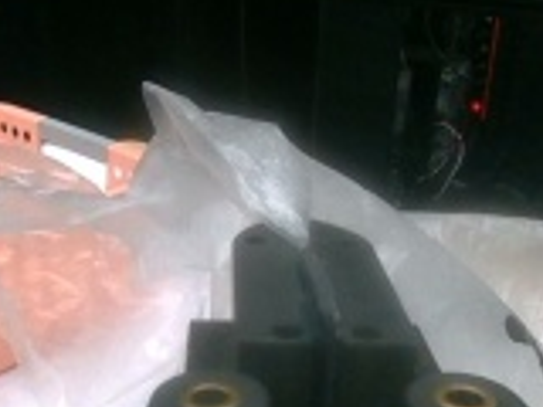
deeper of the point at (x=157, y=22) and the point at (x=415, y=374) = the point at (x=157, y=22)
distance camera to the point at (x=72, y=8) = 135 cm
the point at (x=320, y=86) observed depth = 149 cm
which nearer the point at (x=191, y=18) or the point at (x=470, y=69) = the point at (x=191, y=18)
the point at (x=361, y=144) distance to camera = 168 cm
